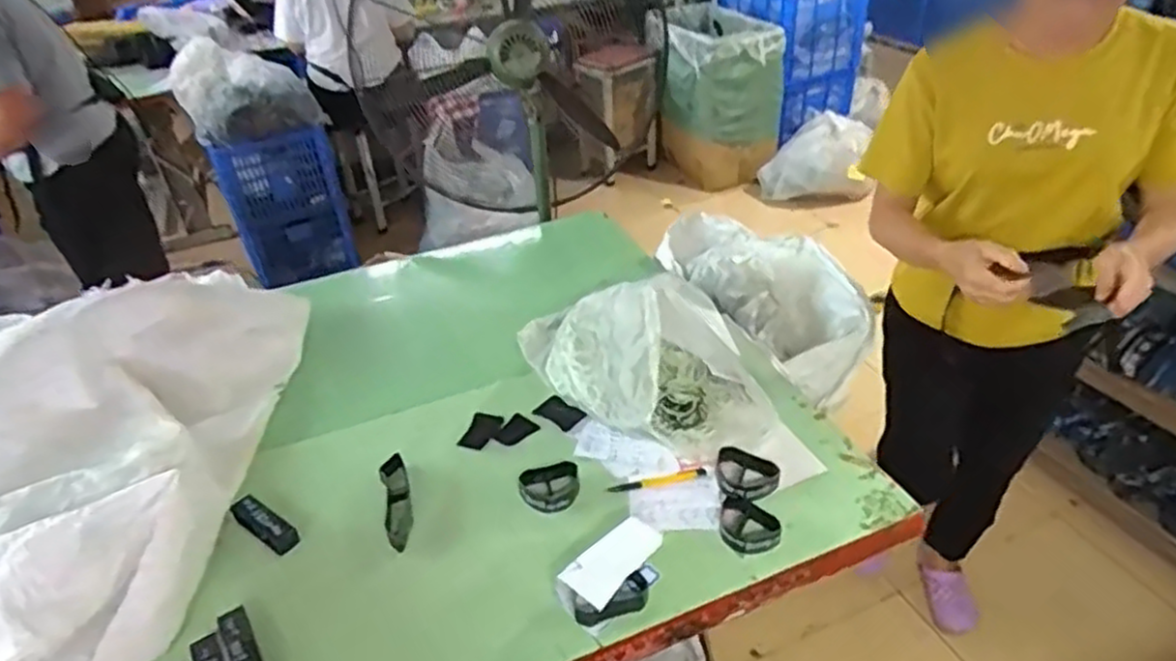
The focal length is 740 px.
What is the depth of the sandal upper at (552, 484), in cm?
105.5
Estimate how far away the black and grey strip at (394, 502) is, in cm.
105.6
